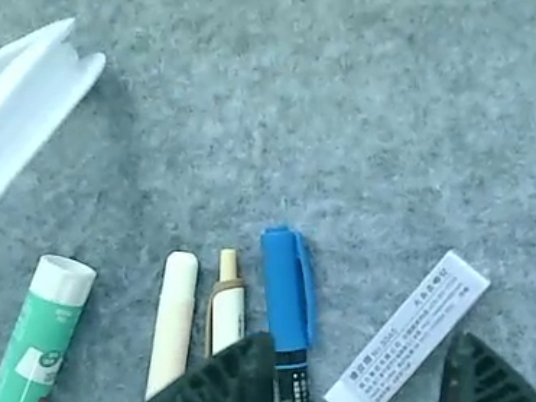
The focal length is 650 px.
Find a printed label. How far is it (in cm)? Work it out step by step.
Pixel: (406, 337)
Endpoints: (386, 323), (425, 357)
Apparent span = √((425 - 386)² + (357 - 323)²) = 52 px
Physical span ≈ 1.5 cm
Depth = focal length · physical span / apparent span = 650 · 1.5 / 52 = 18.8 cm
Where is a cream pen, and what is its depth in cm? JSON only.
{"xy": [172, 339], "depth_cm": 22.0}
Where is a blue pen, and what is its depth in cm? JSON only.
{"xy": [288, 282], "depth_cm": 20.9}
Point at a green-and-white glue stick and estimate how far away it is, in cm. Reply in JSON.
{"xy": [28, 369], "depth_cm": 22.6}
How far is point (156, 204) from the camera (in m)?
0.23
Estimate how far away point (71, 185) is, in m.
0.25
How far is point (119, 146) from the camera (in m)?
0.24
